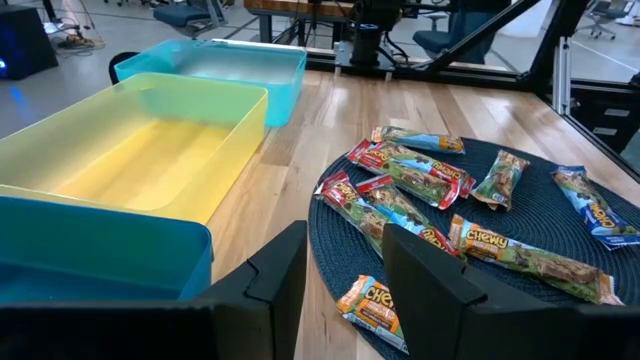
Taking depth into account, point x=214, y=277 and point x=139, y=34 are 416 centimetres apart.
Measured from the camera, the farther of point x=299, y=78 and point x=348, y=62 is point x=348, y=62.
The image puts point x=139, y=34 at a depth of 354 centimetres.
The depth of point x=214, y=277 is 28 centimetres.
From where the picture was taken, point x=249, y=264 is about 7 centimetres away.
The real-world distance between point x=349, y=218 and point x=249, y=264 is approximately 26 centimetres.
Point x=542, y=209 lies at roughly 37 centimetres from the camera.
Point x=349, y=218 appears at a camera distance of 33 centimetres.
